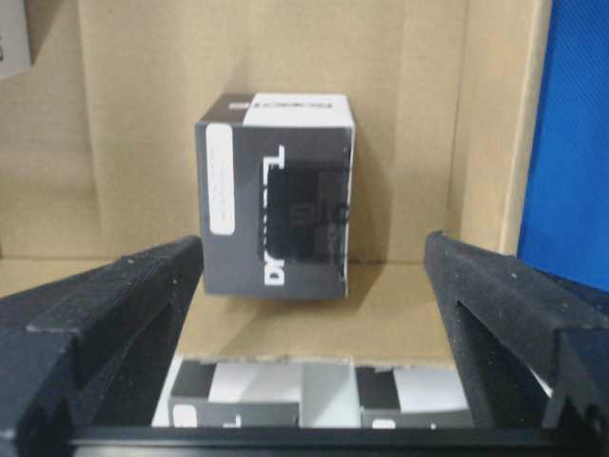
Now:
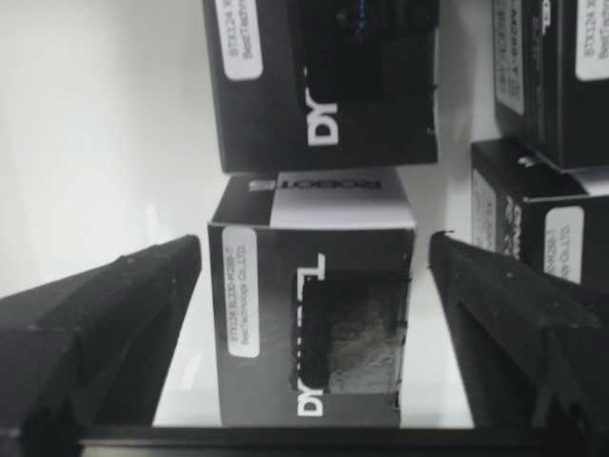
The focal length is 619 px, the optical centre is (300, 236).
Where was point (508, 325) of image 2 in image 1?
on the gripper
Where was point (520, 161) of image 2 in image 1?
out of view
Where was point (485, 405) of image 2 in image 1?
on the gripper
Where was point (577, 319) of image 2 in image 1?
on the gripper
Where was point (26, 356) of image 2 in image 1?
on the gripper
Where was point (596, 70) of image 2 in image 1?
out of view
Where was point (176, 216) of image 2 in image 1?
out of view
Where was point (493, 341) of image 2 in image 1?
on the gripper
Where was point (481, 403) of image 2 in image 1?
on the gripper
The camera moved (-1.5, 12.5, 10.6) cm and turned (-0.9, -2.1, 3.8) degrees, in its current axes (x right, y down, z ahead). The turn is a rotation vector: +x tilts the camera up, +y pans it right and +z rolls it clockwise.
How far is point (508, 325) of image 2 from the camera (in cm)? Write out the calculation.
Match in image 1: it moves with the camera, so can't triangulate
Estimated depth ≈ 11.0 cm
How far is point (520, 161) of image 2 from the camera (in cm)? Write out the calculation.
Match in image 1: out of view, so can't triangulate
Estimated depth ≈ 16.1 cm
